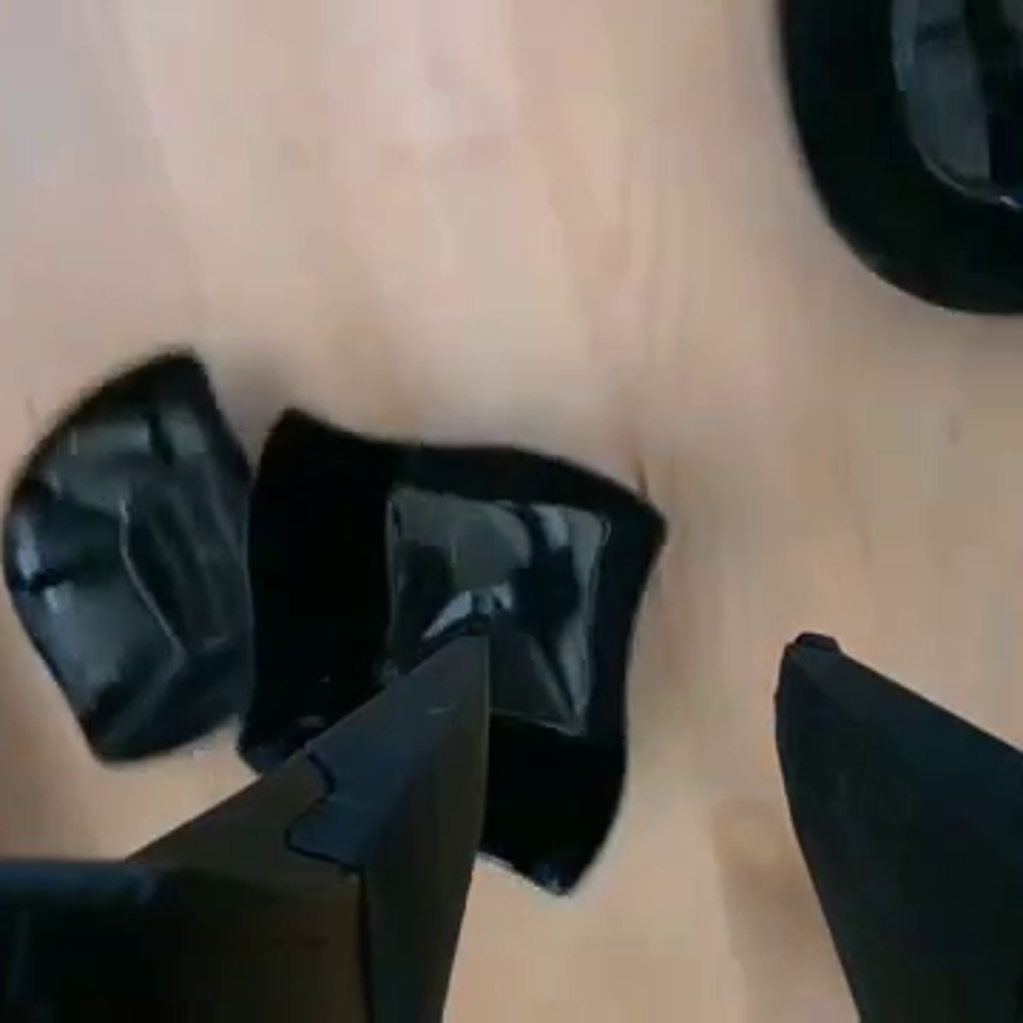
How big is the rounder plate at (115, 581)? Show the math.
Actual size: about 8.1 cm
Opposite edges: (74, 411), (218, 726)
Size in the image = sqrt((218 - 74)^2 + (726 - 411)^2) = 346 px
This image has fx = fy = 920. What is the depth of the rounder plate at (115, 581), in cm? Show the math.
Depth = focal length * actual size / size in the image = 920 * 8.1 / 346 = 21.5 cm
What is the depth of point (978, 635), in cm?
17.3
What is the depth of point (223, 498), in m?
0.20
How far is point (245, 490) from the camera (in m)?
0.20
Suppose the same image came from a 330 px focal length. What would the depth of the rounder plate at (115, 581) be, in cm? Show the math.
Depth = focal length * actual size / size in the image = 330 * 8.1 / 346 = 7.7 cm
